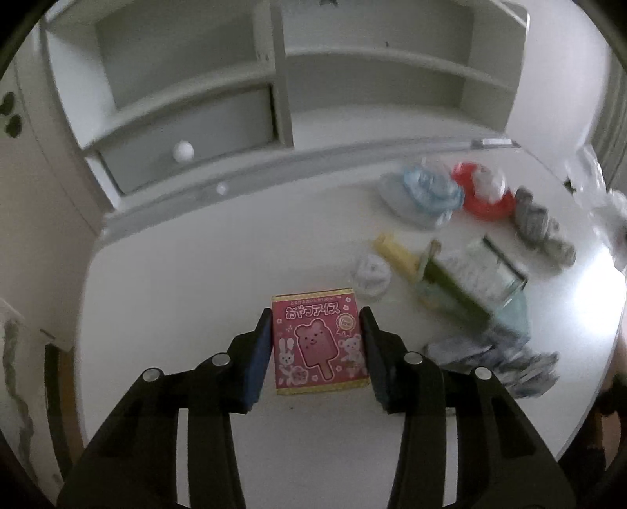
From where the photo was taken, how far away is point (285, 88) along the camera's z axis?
0.220 m

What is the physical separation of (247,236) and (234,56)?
30.0 centimetres

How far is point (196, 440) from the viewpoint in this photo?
40 mm

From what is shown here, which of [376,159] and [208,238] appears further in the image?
[376,159]

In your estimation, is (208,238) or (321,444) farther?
(208,238)

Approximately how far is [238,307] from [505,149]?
0.519 metres

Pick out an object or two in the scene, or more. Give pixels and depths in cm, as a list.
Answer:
- yellow wrapper [396,255]: 17.5 cm
- drawer [188,137]: 23.4 cm
- small white cup [370,274]: 16.0 cm
- green-and-white carton [470,278]: 13.1 cm
- pink ice-cream box [319,341]: 10.3 cm
- white desk [176,282]: 17.5 cm

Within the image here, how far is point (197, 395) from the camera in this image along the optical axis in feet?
0.184

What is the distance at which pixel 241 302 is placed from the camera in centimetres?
16.5

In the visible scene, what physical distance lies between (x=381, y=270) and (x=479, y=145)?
1.178 ft

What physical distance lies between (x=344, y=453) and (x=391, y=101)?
551 mm

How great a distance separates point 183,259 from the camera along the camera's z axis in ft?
0.620

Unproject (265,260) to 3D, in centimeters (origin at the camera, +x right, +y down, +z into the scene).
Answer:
(-3.8, 0.5, 18.7)

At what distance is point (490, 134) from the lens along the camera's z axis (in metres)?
0.363

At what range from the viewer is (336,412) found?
0.120 meters

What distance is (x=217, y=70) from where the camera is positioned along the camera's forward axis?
26.4 centimetres

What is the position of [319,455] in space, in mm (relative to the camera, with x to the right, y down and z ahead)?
(3, 116, 104)

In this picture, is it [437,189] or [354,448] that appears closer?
[354,448]
